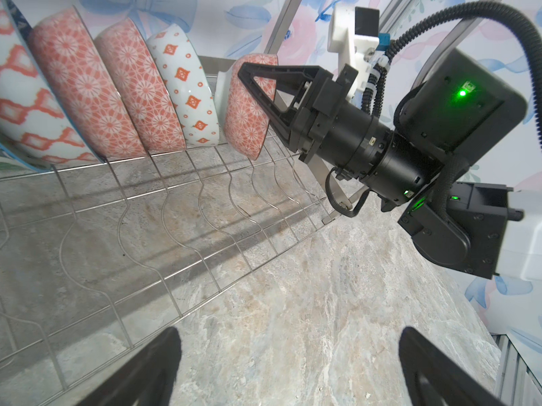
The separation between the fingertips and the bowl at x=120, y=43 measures 24.0 cm.
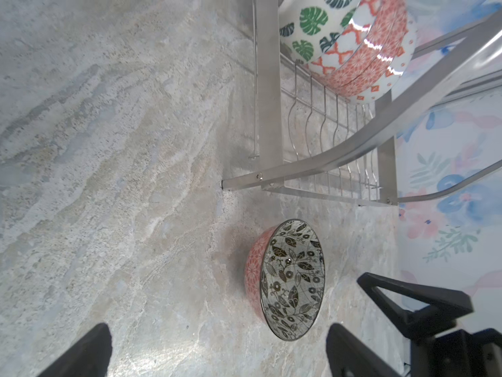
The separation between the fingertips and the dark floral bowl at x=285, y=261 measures 22.2 cm.
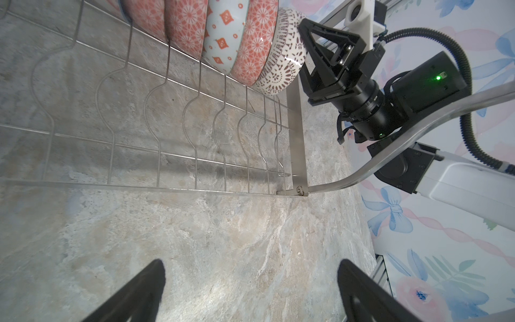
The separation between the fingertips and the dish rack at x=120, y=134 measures 20.0 cm.
